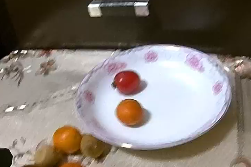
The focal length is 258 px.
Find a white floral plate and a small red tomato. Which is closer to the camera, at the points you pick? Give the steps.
White floral plate: at (190, 116), depth ≈ 28.0 cm
Small red tomato: at (127, 81), depth ≈ 31.5 cm
Comparison: 28.0 < 31.5
Closer: white floral plate
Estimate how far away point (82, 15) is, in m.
0.382
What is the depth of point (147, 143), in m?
0.263
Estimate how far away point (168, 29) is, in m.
0.353
